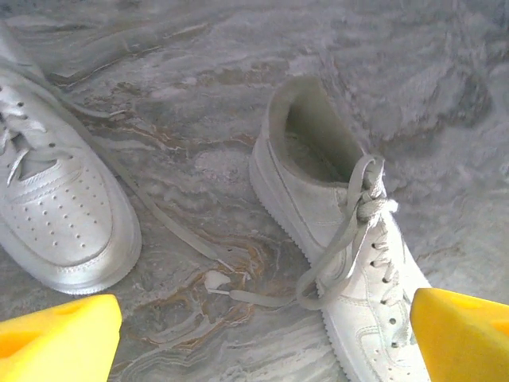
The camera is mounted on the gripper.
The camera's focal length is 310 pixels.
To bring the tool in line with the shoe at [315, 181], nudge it right.
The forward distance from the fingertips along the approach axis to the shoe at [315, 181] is 13.1 cm.
